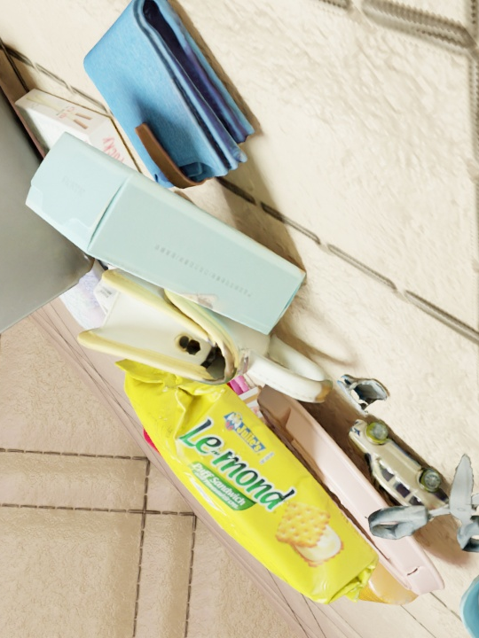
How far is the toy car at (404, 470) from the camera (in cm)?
61.3
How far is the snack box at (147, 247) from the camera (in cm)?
50.1
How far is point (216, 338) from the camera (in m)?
0.58
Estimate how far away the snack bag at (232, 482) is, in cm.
67.4
